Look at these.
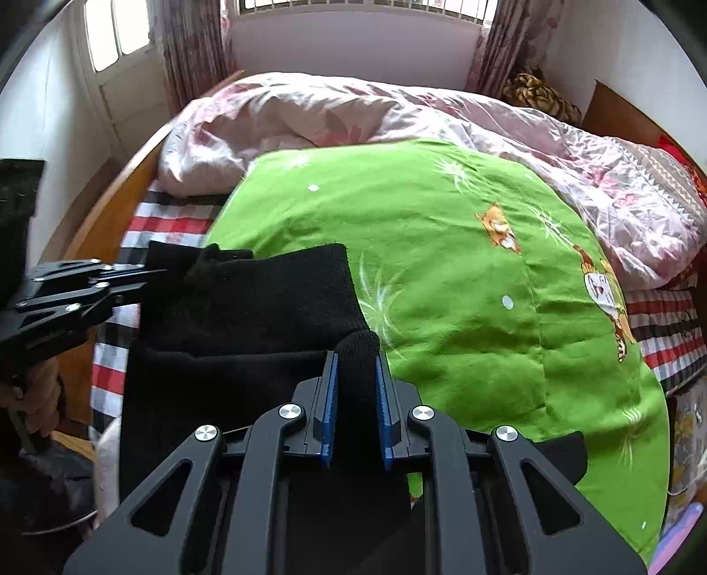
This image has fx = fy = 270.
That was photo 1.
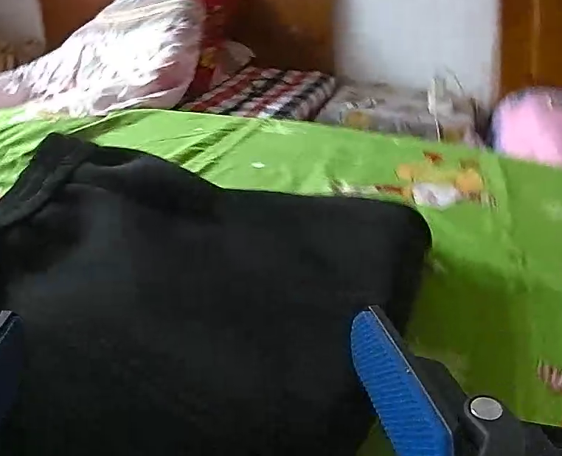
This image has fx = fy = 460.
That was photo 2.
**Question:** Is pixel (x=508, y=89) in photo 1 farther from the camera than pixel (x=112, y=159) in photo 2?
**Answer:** yes

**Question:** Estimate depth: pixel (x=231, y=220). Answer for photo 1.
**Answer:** approx. 26.3 cm

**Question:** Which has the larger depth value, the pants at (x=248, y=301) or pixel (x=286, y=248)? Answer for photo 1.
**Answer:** pixel (x=286, y=248)

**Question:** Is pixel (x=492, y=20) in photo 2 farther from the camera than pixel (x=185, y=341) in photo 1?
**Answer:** yes

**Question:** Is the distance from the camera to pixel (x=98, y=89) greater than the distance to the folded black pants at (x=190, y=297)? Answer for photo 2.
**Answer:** yes

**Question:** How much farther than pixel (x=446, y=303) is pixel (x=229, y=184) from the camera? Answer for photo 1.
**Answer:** approx. 28.7 cm

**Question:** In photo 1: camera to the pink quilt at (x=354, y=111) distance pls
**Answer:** approx. 45.1 cm

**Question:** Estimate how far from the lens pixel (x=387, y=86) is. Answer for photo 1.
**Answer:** approx. 61.6 cm

